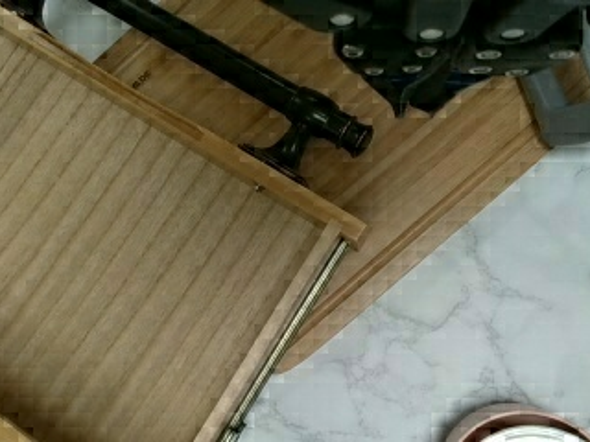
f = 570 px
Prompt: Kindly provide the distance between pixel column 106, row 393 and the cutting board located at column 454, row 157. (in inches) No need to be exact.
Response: My estimate is 12 in.

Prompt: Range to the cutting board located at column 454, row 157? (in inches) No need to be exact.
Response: 17 in or so.

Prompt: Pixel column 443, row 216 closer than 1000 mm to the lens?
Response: Yes.

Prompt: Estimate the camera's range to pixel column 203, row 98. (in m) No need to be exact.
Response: About 0.45 m from the camera.

